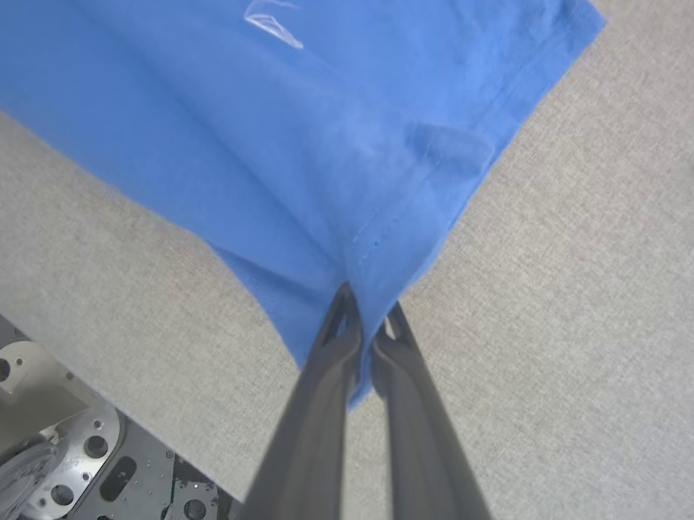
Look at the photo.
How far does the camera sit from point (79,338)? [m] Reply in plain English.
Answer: About 0.198 meters.
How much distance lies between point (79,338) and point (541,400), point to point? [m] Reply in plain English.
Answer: It comes to 0.253 meters.
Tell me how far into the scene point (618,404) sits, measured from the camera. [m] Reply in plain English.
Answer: Its depth is about 0.186 meters.
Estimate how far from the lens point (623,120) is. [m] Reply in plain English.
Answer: About 0.186 meters from the camera.
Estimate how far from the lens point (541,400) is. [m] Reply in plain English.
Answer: Estimated at 0.186 meters.
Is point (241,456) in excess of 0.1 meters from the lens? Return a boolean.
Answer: True
